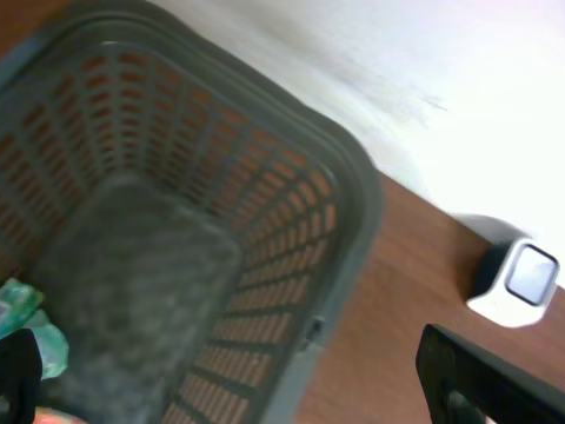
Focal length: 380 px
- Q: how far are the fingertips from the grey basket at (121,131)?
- Measured at the fingertips, my distance to the grey basket is 15.3 in.
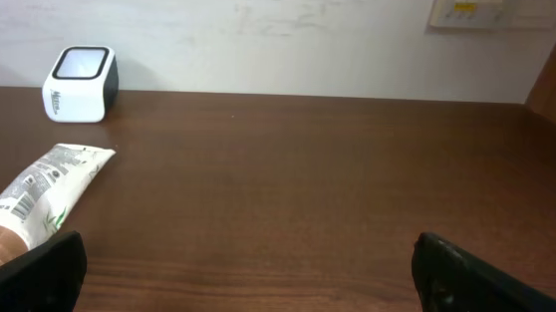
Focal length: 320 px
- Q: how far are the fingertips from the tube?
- Measured at the fingertips, my distance to the tube is 9.7 in.
